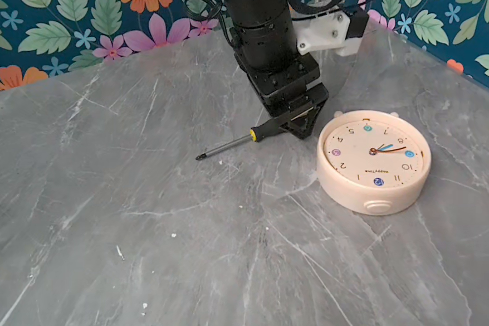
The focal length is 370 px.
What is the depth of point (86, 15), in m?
0.624
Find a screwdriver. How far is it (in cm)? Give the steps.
Location: (254, 136)
Endpoints: (198, 160), (312, 109)
Span in the image = √((312 - 198)² + (160 - 109)²) = 125 px
True span ≈ 15.3 cm
Depth = focal length · true span / span in the image = 370 · 15.3 / 125 = 45.3 cm
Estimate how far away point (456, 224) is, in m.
0.393
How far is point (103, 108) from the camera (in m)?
0.526
